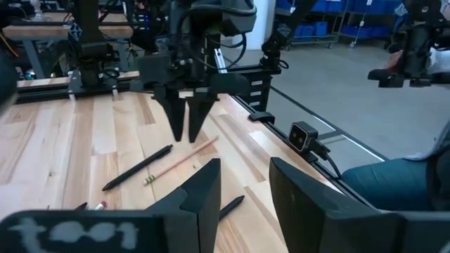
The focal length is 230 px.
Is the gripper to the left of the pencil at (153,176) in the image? no
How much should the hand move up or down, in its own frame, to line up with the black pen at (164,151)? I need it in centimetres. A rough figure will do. 13 centimetres down
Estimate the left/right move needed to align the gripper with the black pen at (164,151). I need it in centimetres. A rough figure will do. 13 centimetres to the left
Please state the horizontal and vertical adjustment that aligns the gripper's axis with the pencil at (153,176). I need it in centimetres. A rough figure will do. 13 centimetres to the left; 15 centimetres down
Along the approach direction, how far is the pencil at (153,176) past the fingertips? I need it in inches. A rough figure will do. ~9 inches
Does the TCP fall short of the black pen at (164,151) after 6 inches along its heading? yes
